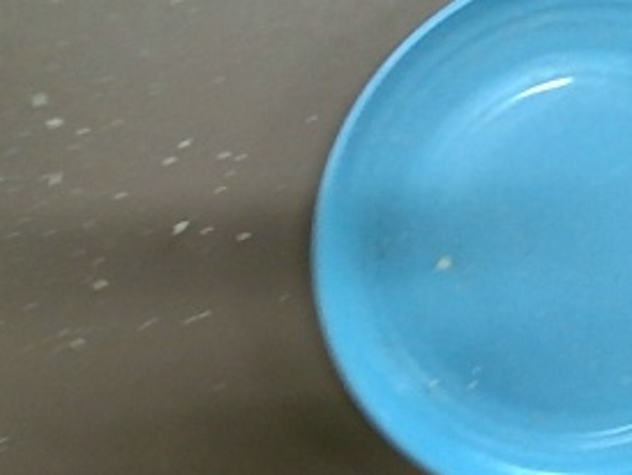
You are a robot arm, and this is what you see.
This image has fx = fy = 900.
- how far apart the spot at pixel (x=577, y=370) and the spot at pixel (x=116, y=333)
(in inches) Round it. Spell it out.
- Seven inches
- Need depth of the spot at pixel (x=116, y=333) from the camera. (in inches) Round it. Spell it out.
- Thirteen inches
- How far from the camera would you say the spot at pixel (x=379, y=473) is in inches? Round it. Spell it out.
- Fourteen inches
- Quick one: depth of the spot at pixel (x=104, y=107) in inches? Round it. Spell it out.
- Thirteen inches
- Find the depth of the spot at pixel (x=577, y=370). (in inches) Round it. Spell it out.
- Thirteen inches
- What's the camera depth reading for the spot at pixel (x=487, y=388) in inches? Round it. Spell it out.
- Thirteen inches
